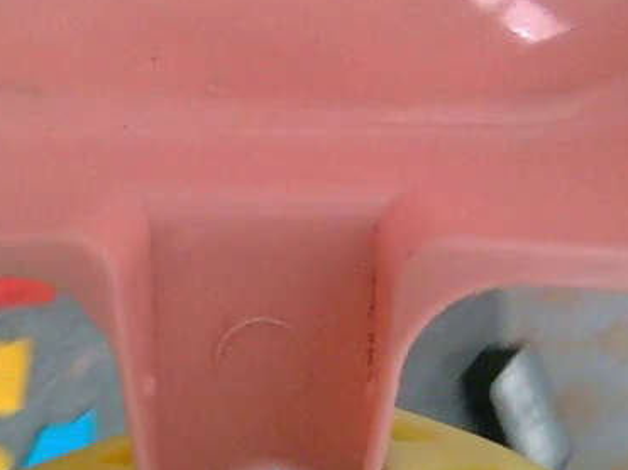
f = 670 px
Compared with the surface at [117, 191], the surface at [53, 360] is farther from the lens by 34 cm.
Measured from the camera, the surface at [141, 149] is 7 cm away.
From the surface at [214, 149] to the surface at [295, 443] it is 3 cm.
